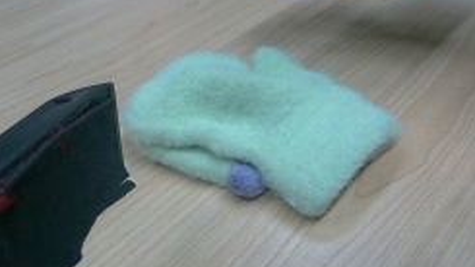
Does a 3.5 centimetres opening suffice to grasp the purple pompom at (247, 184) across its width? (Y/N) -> Y
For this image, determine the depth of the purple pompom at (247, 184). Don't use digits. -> sixteen centimetres
